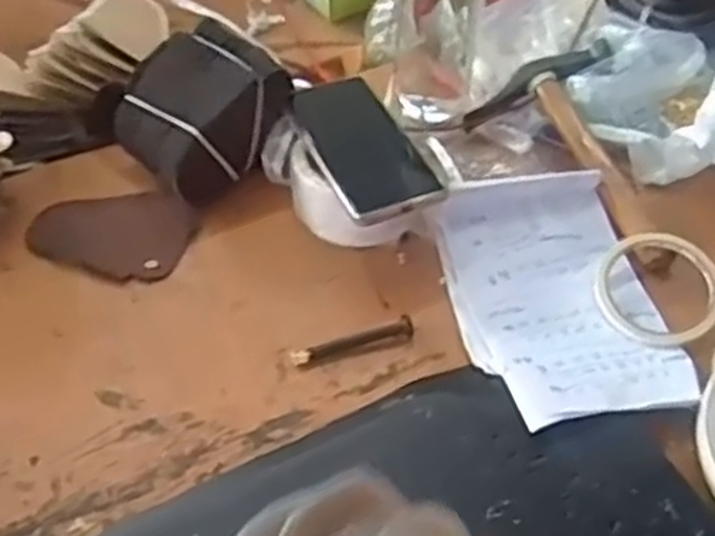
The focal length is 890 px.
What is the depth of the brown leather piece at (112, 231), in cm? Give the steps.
Opposite edges: (25, 241), (199, 227)
Real size parallel to the image plane ≈ 13.8 cm
Size in pixels = √((199 - 25)² + (241 - 227)²) = 175 px
Depth = focal length × real size / size in pixels = 890 × 13.8 / 175 = 70.2 cm
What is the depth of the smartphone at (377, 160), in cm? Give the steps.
Opposite edges: (321, 84), (409, 213)
Real size parallel to the image plane ≈ 12.1 cm
Size in pixels = √((409 - 321)² + (213 - 84)²) = 156 px
Depth = focal length × real size / size in pixels = 890 × 12.1 / 156 = 69.0 cm
